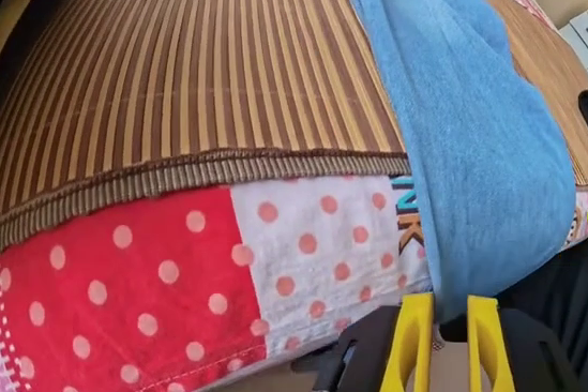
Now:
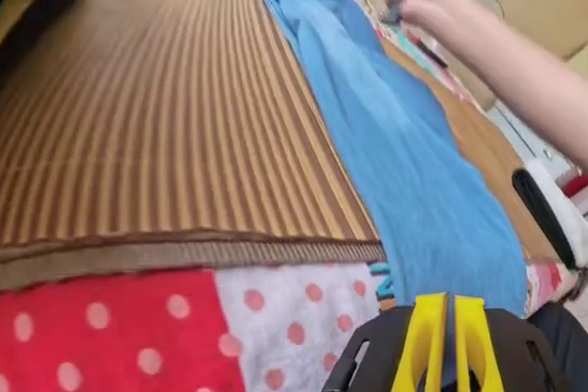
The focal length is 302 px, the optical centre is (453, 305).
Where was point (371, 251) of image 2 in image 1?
[395, 163]
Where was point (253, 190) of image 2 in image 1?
[274, 106]
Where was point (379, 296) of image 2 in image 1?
[399, 210]
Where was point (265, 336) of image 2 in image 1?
[276, 246]
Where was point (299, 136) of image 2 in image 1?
[329, 50]
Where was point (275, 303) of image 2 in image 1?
[289, 215]
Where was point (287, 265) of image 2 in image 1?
[303, 178]
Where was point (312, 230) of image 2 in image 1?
[333, 143]
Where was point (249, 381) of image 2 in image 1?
[259, 287]
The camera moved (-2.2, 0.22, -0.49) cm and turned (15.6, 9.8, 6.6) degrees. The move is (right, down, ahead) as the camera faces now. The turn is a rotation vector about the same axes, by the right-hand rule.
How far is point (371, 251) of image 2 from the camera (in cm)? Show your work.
Match in image 1: (395, 163)
Lens distortion: too large to triangulate
Estimated depth ≈ 19.1 cm
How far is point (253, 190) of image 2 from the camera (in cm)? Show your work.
Match in image 1: (274, 106)
Lens distortion: too large to triangulate
Estimated depth ≈ 13.5 cm
